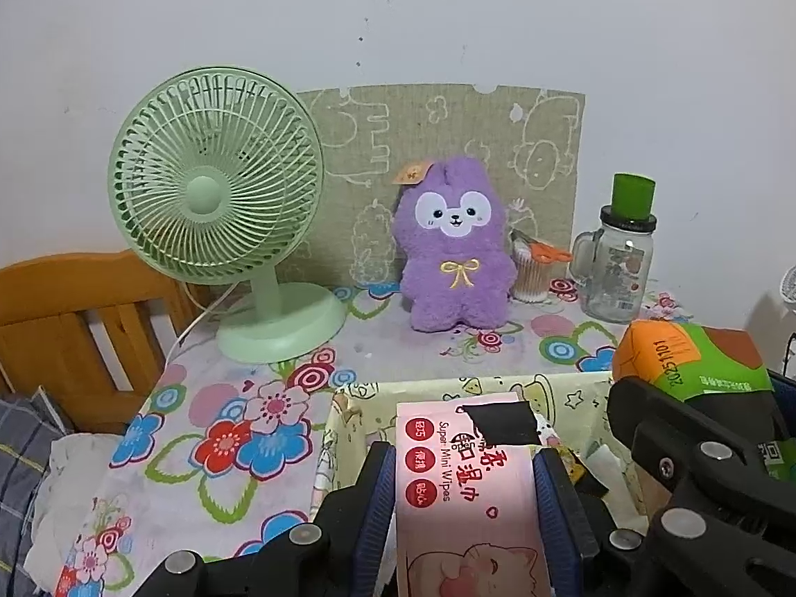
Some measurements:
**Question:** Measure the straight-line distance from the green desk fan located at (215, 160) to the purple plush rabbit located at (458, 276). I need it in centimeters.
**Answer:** 28.9cm

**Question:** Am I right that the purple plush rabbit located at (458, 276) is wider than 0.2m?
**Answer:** Nope

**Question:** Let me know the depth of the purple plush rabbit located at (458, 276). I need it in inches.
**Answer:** 19.0in

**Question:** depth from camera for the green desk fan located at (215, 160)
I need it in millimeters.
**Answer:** 292mm

